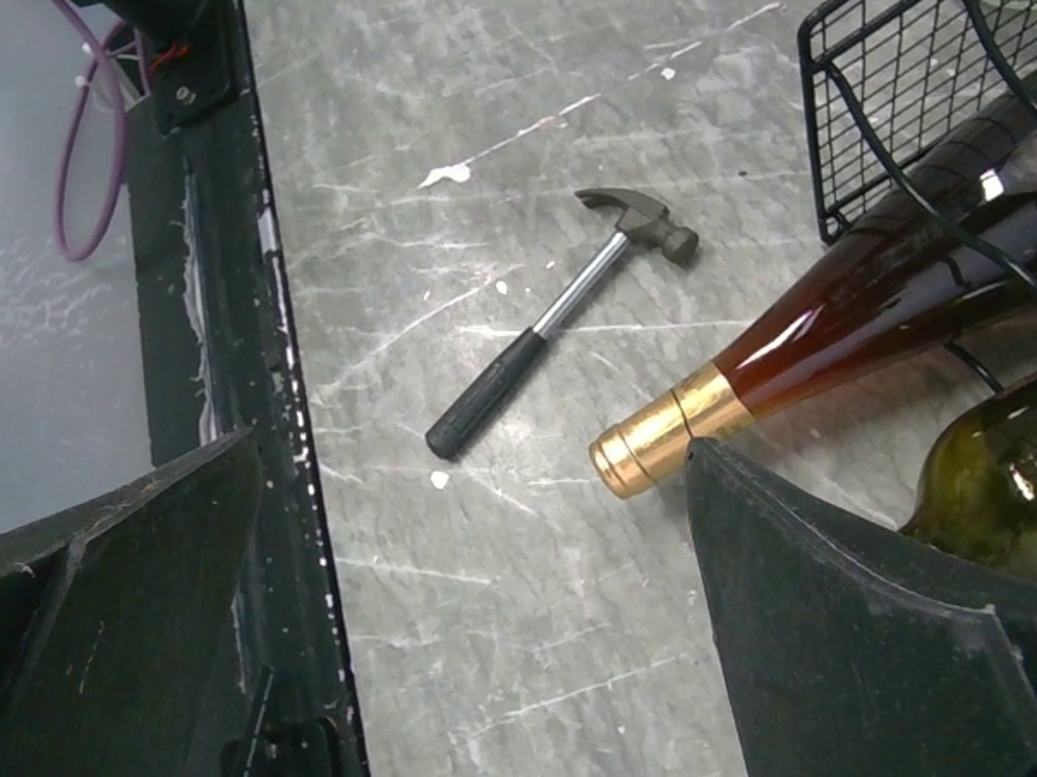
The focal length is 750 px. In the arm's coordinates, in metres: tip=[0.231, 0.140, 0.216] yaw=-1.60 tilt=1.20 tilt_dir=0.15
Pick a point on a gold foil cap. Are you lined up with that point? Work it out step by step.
Gold foil cap: at (636, 451)
Where the gripper would land if lowered vertically: (677, 527)
Error right in the picture ≈ -0.004 m
Error up in the picture ≈ 0.026 m
Picture right, in the arm's axes = (cos(yaw), sin(yaw)) = (cos(-1.60), sin(-1.60)) = (-0.029, -1.000)
Picture up, in the arm's axes = (-sin(yaw), cos(yaw)) = (1.000, -0.029)
Move = error right * picture right + error up * picture up = -0.004 * (-0.029, -1.000) + 0.026 * (1.000, -0.029) = (0.026, 0.003) m
Target = tip + move = (0.231, 0.140) + (0.026, 0.003) = (0.257, 0.143) m
Length of the move = sqrt(0.026^2 + 0.003^2) = 0.026 m
Lined up (within 0.02 m)? 0.026 >= 0.02, so no
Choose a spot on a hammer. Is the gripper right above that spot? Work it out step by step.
Hammer: at (646, 228)
Where the gripper would land if lowered vertically: (677, 527)
Error right in the picture ≈ -0.002 m
Error up in the picture ≈ 0.140 m
Picture right, in the arm's axes = (cos(yaw), sin(yaw)) = (cos(-1.60), sin(-1.60)) = (-0.029, -1.000)
Picture up, in the arm's axes = (-sin(yaw), cos(yaw)) = (1.000, -0.029)
Move = error right * picture right + error up * picture up = -0.002 * (-0.029, -1.000) + 0.140 * (1.000, -0.029) = (0.140, -0.002) m
Target = tip + move = (0.231, 0.140) + (0.140, -0.002) = (0.371, 0.138) m
Length of the move = sqrt(0.140^2 + (-0.002)^2) = 0.140 m
Lined up (within 0.02 m)? 0.140 >= 0.02, so no
